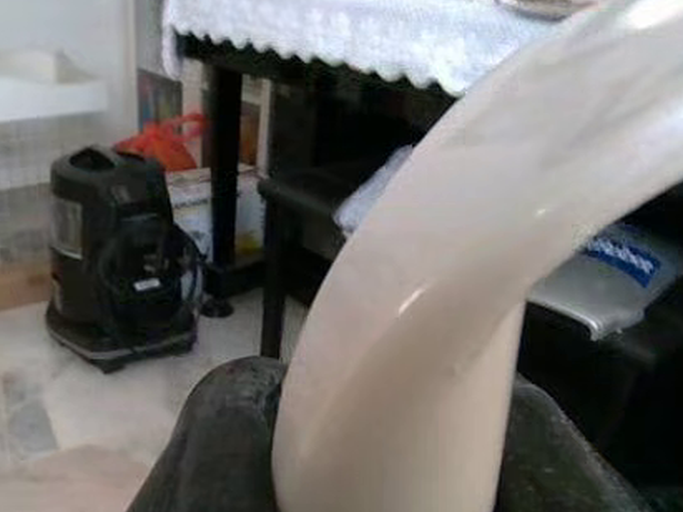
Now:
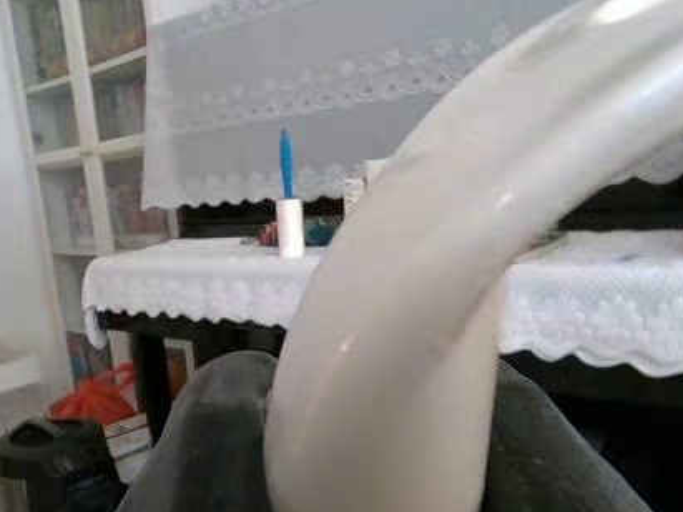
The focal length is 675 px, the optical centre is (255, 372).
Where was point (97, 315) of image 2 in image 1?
[176, 37]
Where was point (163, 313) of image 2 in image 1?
[250, 44]
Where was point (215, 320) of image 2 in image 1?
[305, 58]
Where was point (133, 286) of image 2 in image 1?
[221, 7]
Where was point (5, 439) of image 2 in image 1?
[65, 160]
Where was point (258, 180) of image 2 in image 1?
out of view
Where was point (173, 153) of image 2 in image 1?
out of view
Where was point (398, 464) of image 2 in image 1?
moved
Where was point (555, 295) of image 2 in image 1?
out of view
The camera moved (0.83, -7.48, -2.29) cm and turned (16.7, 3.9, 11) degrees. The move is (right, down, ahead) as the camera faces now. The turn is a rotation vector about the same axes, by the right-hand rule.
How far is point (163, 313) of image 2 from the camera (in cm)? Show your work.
In image 1: (250, 44)
Lens distortion: small
Without the rotation = (250, 44) rotated by (-16.7, -3.9, -11) degrees = (167, 271)
Disparity in y = 271 - 313 = -42 px
Pixels from centre = 271 - 372 = -101 px
Depth = (focal length · move down - pixels from centre · move ahead) / disparity = (675 · (-7.48) - (-101) · (-2.29)) / (-42) = (-5049 - 231.29) / (-42) = -5280.29 / (-42) = 125.7 cm
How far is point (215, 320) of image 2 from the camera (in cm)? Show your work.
In image 1: (305, 58)
Lens distortion: small
Without the rotation = (305, 58) rotated by (-16.7, -3.9, -11) degrees = (219, 274)
Disparity in y = 274 - 320 = -46 px
Pixels from centre = 274 - 372 = -98 px
Depth = (focal length · move down - pixels from centre · move ahead) / disparity = (675 · (-7.48) - (-98) · (-2.29)) / (-46) = (-5049 - 224.42) / (-46) = -5273.42 / (-46) = 114.6 cm
